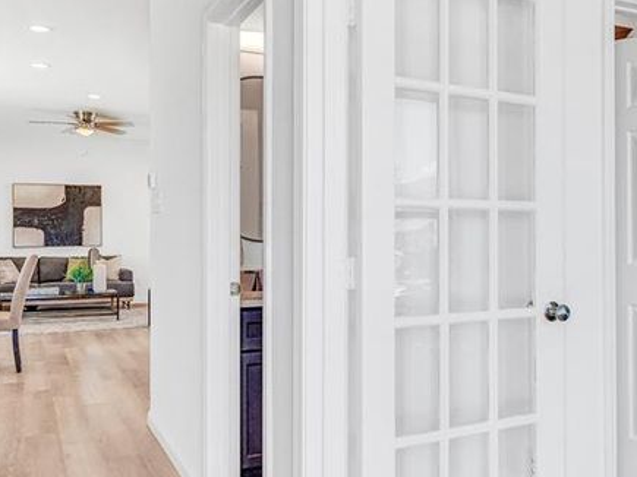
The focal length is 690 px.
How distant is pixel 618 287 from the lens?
3.02 metres

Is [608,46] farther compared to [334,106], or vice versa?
[608,46]

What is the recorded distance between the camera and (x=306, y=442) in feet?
6.11

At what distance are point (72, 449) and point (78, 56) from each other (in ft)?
12.3

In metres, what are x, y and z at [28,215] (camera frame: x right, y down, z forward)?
(-4.28, -0.34, 10.59)

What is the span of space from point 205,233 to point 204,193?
0.54 feet

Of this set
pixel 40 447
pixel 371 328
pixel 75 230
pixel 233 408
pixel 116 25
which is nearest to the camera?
pixel 371 328

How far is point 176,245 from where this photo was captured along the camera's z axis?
3479 millimetres

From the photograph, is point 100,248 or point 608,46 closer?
point 608,46

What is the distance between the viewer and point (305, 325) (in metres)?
1.85

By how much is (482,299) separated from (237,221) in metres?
1.21

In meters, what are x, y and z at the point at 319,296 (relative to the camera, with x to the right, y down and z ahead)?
(0.01, 0.16, 1.86)

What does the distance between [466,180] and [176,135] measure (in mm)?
1853

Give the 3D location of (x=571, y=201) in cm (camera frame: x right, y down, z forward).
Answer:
(90, -13, 236)

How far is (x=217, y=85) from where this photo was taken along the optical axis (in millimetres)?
2887

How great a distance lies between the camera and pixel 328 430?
1.87 m

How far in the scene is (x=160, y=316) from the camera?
389cm

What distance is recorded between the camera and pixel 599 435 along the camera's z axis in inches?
94.9

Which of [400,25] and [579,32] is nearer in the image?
[400,25]

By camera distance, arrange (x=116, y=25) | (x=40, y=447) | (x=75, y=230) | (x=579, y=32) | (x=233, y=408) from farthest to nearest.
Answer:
(x=75, y=230)
(x=116, y=25)
(x=40, y=447)
(x=233, y=408)
(x=579, y=32)

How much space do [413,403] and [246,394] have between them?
129 centimetres

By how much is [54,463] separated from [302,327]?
90.0 inches

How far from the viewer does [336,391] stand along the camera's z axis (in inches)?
74.1
